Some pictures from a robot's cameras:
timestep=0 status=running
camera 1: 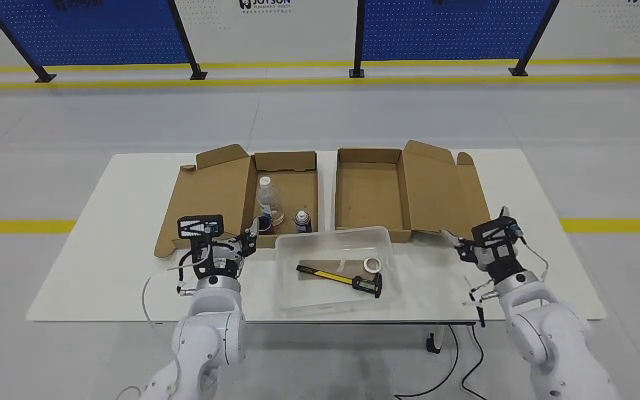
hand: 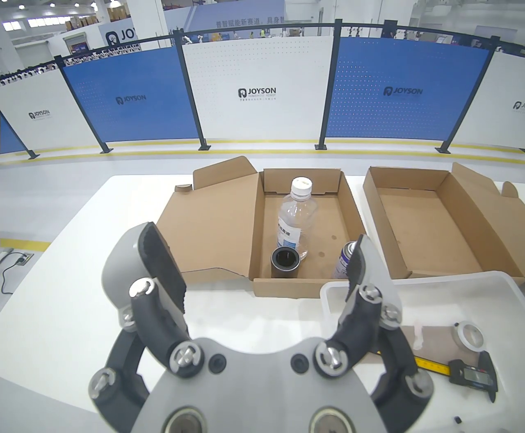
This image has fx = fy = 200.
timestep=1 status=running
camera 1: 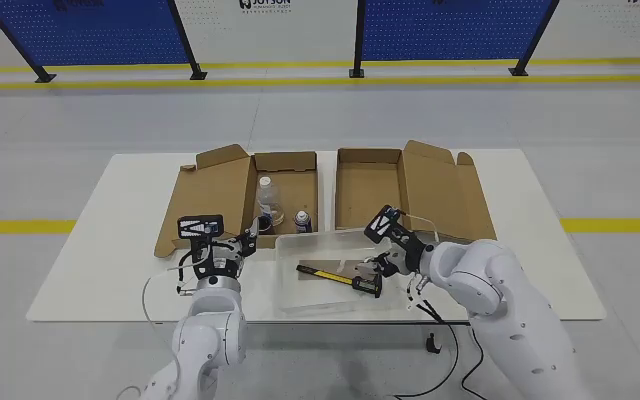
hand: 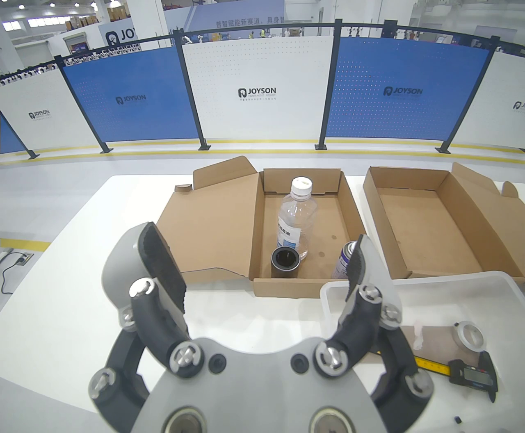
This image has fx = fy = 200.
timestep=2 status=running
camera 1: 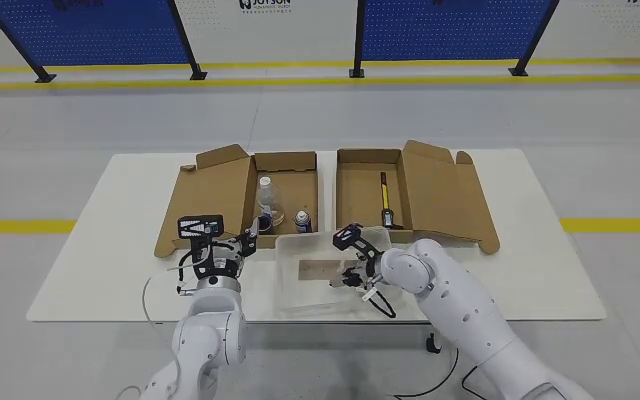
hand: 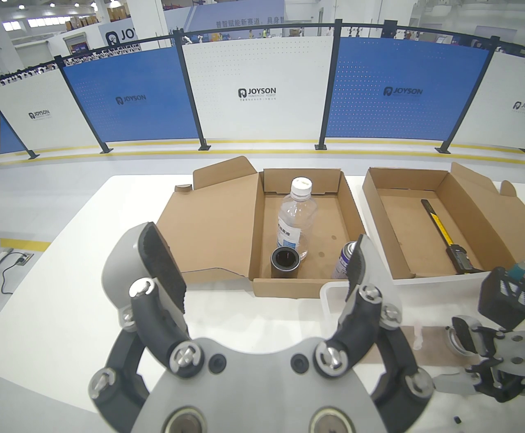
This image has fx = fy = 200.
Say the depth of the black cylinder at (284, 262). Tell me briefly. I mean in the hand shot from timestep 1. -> Roughly 13.9 in from the viewpoint.
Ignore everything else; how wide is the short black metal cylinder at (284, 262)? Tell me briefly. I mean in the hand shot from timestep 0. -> My estimate is 2.0 in.
